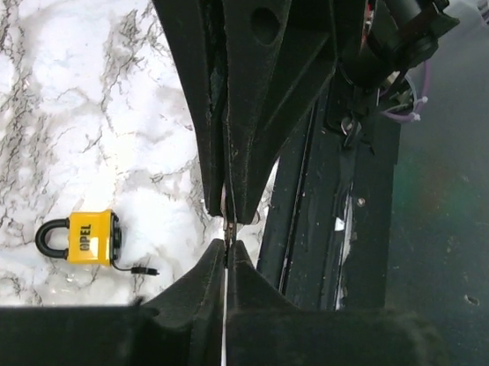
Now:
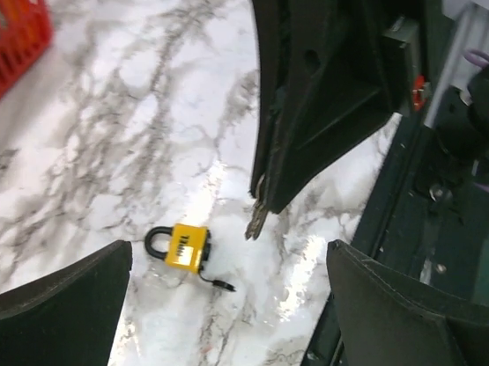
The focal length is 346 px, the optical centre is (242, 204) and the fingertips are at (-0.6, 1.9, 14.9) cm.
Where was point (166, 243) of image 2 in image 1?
[64, 238]
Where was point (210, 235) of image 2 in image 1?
[116, 218]
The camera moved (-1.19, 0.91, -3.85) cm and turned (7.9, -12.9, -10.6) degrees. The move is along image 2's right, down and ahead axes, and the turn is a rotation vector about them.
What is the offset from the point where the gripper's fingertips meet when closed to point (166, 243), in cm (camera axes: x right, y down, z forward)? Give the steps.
Same point in image 1: (64, 238)
Lens distortion: small
Without the rotation = (64, 238) rotated by (-7.9, 12.9, 10.6) degrees = (144, 258)
Disparity in x = 144 - 166 = -22 px
Pixels from centre = 144 - 242 = -98 px
Depth = (focal length * move right - pixels from centre * move ahead) / disparity = (346 * (-1.19) - (-98) * (-3.85)) / (-22) = (-411.74 - 377.3) / (-22) = -789.04 / (-22) = 35.9 cm
Right of the camera = (x - centre x) * depth / focal length = (166 - 242) * 35.9 / 346 = -7.9 cm
Down from the camera = (y - centre y) * depth / focal length = (243 - 204) * 35.9 / 346 = 4.0 cm
From the fingertips = (right, down, depth) - fingertips = (-7.9, 4.0, 35.9) - (-0.6, 1.9, 14.9) = (-7.3, 2.1, 21.0) cm
Between the fingers? no
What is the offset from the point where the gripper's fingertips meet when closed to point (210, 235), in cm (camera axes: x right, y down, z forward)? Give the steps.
Same point in image 1: (116, 218)
Lens distortion: small
Without the rotation = (116, 218) rotated by (-7.9, 12.9, 10.6) degrees = (193, 249)
Disparity in x = 193 - 210 = -17 px
Pixels from centre = 193 - 242 = -49 px
Depth = (focal length * move right - pixels from centre * move ahead) / disparity = (346 * (-1.19) - (-49) * (-3.85)) / (-17) = (-411.74 - 188.65) / (-17) = -600.39 / (-17) = 35.3 cm
Right of the camera = (x - centre x) * depth / focal length = (210 - 242) * 35.3 / 346 = -3.3 cm
Down from the camera = (y - centre y) * depth / focal length = (235 - 204) * 35.3 / 346 = 3.2 cm
From the fingertips = (right, down, depth) - fingertips = (-3.3, 3.2, 35.3) - (-0.6, 1.9, 14.9) = (-2.7, 1.3, 20.4) cm
Between the fingers? no
